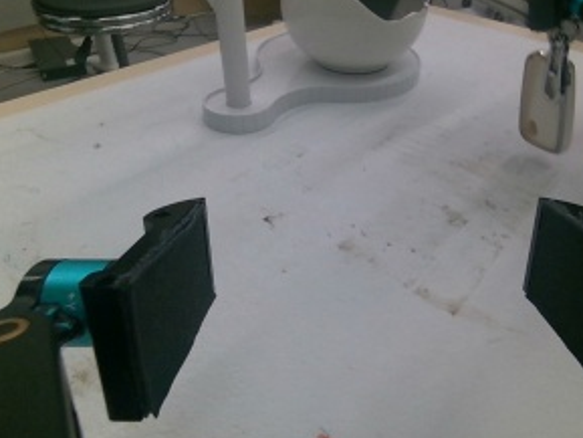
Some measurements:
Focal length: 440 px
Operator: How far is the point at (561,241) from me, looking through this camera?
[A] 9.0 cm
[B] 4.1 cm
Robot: A
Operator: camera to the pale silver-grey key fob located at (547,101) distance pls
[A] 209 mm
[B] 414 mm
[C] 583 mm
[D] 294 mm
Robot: D
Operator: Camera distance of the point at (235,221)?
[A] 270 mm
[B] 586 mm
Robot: A
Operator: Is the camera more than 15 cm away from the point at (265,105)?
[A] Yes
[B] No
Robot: A
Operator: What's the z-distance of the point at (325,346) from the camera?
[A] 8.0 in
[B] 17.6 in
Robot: A
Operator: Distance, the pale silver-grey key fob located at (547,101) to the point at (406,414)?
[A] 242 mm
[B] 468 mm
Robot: A
